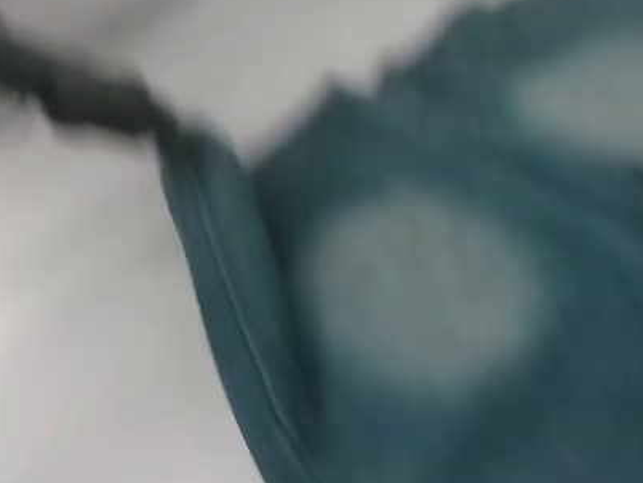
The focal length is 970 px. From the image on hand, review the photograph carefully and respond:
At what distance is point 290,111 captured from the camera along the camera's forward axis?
2.134 feet

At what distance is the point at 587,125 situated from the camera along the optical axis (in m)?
0.500

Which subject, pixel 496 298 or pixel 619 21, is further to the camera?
pixel 619 21

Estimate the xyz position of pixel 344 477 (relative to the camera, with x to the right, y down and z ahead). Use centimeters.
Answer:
(1.0, 9.8, 40.0)

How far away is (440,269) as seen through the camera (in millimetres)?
471

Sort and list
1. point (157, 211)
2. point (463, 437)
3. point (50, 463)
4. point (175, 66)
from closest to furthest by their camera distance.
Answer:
point (463, 437) → point (50, 463) → point (157, 211) → point (175, 66)

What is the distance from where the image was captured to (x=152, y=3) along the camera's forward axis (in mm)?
879

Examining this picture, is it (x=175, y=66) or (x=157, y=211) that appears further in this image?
(x=175, y=66)

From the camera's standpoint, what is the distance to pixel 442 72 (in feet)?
1.954

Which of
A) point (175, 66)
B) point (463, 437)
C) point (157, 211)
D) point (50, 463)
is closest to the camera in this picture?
point (463, 437)

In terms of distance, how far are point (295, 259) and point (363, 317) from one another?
7.2cm

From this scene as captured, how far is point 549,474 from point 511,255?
0.124m

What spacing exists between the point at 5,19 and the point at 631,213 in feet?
1.947

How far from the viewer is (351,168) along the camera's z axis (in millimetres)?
567

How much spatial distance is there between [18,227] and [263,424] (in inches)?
13.33

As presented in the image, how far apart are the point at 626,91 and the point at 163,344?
0.272 m

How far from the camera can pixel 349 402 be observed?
1.417ft

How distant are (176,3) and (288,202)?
1.270 feet

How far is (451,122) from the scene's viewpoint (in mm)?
554

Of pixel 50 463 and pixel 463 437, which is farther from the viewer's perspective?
pixel 50 463

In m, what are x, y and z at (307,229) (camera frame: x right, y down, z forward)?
(-0.008, -0.007, 0.542)

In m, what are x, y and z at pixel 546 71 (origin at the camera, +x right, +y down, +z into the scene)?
(0.124, -0.094, 0.553)

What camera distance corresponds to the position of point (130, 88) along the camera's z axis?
1.680ft
